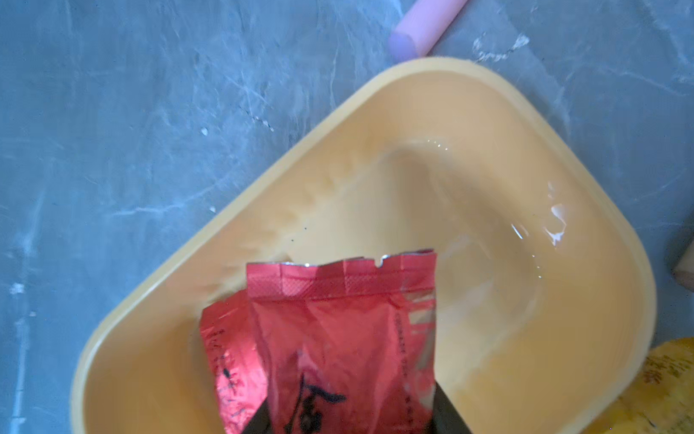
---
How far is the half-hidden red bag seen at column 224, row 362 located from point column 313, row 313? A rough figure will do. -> 11 cm
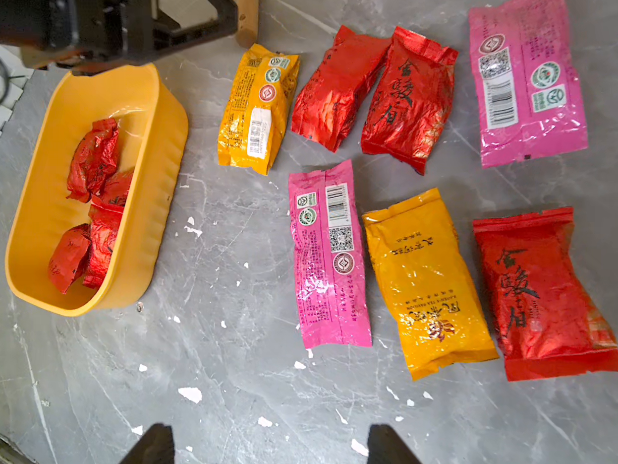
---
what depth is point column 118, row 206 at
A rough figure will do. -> 30 cm
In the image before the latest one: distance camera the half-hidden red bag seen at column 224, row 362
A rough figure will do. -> 16 cm
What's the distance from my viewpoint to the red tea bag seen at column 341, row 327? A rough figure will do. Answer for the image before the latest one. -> 7 cm
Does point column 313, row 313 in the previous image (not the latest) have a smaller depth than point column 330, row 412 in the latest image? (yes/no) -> Yes
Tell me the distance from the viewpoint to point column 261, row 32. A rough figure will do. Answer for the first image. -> 20 cm
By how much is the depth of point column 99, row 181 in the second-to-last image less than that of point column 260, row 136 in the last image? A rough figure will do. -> 10 cm
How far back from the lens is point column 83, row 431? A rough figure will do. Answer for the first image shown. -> 13 cm
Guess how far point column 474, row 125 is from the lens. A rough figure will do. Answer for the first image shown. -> 15 cm
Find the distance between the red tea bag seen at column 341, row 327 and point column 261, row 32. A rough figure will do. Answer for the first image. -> 20 cm
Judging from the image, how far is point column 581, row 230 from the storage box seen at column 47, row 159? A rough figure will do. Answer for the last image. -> 49 cm
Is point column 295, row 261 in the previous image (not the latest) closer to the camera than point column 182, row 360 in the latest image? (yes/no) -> Yes
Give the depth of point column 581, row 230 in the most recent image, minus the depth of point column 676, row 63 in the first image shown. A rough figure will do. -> 6 cm
